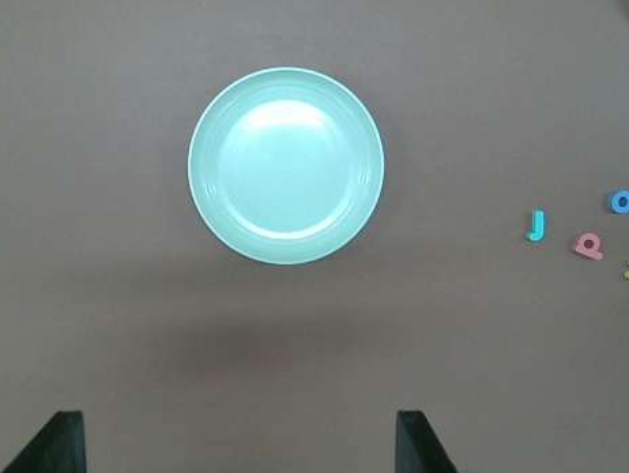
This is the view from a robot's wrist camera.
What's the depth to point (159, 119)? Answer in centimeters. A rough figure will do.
It's about 53 cm away.
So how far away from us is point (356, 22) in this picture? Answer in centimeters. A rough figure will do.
Point (356, 22) sits about 54 cm away.
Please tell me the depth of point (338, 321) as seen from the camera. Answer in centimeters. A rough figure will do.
That's 59 cm.
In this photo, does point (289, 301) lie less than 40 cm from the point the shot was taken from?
no
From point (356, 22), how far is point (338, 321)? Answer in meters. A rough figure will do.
That's roughly 0.32 m.
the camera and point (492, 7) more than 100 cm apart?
no
